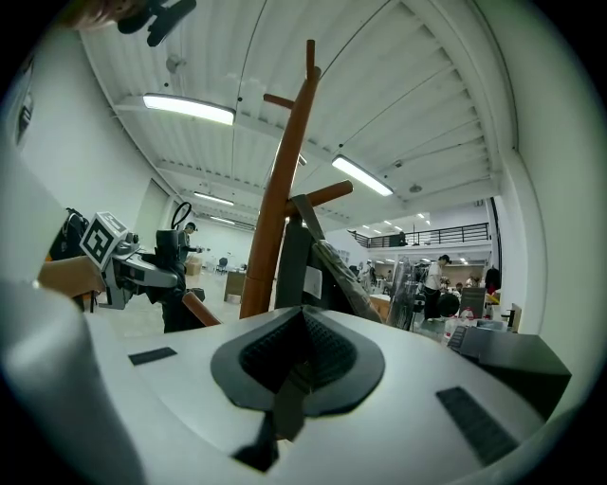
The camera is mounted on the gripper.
Query: Length of the straight line joining the stand at (280, 188) and the spot at pixel (227, 189)? Use a full sentence.
Result: The stand at (280, 188) and the spot at pixel (227, 189) are 4.31 metres apart.
Query: Length of the straight line joining the spot at pixel (422, 241) and the spot at pixel (240, 184)? Use a full sentence.
Result: The spot at pixel (422, 241) and the spot at pixel (240, 184) are 5.36 metres apart.
Query: Length of the straight line joining the spot at pixel (227, 311) and the spot at pixel (321, 185)? Use a full sentence.
Result: The spot at pixel (227, 311) and the spot at pixel (321, 185) are 3.33 metres apart.
Query: Length of the straight line joining the spot at pixel (364, 303) and the spot at pixel (235, 197)? Use a full sentence.
Result: The spot at pixel (364, 303) and the spot at pixel (235, 197) are 4.72 metres apart.
Query: For this image, determine the depth of the stand at (280, 188). Use a full sentence.
Result: The scene depth at the stand at (280, 188) is 0.16 metres.
Query: More than 0.21 metres between the camera and the spot at pixel (364, 303)?
Result: No.
Query: Can you tell how far the spot at pixel (227, 189) is from the camera? Use a full sentence.
Result: The scene depth at the spot at pixel (227, 189) is 3.65 metres.
Query: What's the range from the camera to the spot at pixel (235, 197)? Use a full sentence.
Result: From the lens, the spot at pixel (235, 197) is about 4.07 metres away.
